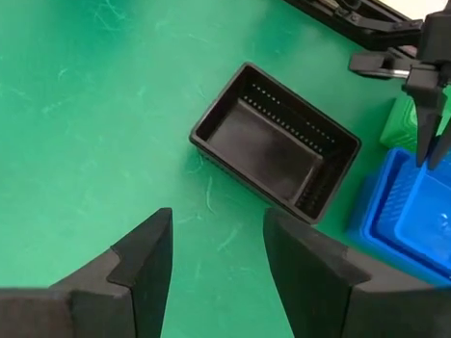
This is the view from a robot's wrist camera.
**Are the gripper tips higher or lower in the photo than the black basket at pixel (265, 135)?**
In the photo, the gripper tips appear lower than the black basket at pixel (265, 135).

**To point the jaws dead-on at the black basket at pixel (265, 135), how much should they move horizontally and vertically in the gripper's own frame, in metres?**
In the gripper's frame, pointing the fingers straight at the black basket at pixel (265, 135) calls for a shift of 0.082m right and 0.038m down.

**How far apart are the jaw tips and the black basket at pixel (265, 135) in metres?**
About 0.292m from the black basket at pixel (265, 135).

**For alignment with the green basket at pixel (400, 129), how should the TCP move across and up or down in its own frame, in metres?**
To line the gripper up with the green basket at pixel (400, 129) in its own frame, it should move 0.237m right and 0.027m down.

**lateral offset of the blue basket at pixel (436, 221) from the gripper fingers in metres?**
Estimate: 0.291m right.

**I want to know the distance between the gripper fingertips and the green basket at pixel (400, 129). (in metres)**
The fingertips are 0.355m from the green basket at pixel (400, 129).

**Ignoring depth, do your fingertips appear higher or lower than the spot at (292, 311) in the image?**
In the image, the fingertips appear higher than the spot at (292, 311).

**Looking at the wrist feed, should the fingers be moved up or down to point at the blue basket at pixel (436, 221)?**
Move down in the image.

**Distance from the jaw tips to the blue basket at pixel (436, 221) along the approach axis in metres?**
The blue basket at pixel (436, 221): 0.238m.

